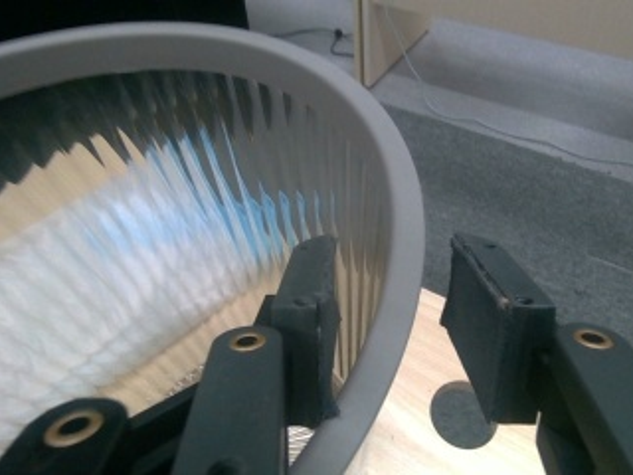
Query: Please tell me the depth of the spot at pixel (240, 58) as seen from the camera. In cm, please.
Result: 17.2 centimetres.
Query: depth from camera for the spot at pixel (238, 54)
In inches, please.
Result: Depth: 6.8 inches.
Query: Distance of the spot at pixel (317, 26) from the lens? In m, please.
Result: I'd say 2.006 metres.
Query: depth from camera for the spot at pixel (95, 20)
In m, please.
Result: Maybe 1.176 metres.
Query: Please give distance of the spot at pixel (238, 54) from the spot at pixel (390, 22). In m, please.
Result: Roughly 1.639 metres in a straight line.
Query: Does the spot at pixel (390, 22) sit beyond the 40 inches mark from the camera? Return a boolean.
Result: True
